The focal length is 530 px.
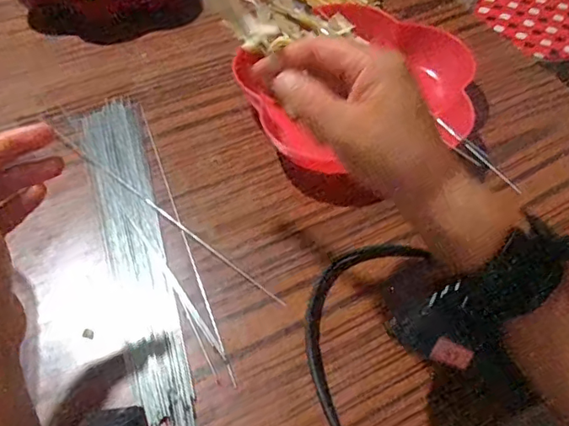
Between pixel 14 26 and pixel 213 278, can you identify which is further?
pixel 14 26

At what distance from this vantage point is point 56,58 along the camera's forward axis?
0.541 meters

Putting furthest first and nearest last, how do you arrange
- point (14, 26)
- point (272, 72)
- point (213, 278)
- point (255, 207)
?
point (14, 26)
point (255, 207)
point (213, 278)
point (272, 72)

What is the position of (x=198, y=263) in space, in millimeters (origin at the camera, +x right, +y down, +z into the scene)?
(-60, 35, 380)

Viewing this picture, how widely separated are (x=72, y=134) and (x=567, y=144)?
43.5 cm

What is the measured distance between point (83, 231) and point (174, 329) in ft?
0.363

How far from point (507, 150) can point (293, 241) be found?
263 mm

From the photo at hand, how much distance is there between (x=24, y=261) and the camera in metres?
0.381

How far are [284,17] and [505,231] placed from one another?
0.297 meters

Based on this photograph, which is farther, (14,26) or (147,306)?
(14,26)

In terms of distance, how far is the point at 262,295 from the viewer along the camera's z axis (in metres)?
0.363

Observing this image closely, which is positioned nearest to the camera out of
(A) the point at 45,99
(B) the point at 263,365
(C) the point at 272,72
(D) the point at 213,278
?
(C) the point at 272,72

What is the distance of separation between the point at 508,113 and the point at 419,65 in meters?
0.098

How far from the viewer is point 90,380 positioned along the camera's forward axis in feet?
1.055

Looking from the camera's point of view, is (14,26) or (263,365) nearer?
(263,365)

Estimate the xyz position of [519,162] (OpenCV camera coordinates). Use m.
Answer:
(0.230, -0.050, 0.511)

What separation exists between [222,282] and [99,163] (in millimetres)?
154

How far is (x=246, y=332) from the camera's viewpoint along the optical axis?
0.350 meters

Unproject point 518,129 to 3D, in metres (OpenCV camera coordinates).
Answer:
(0.224, -0.080, 0.500)

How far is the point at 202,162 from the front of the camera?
449 millimetres

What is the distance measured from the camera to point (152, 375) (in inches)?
13.01

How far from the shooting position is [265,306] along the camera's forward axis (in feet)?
1.179

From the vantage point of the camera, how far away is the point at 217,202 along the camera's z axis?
1.377ft
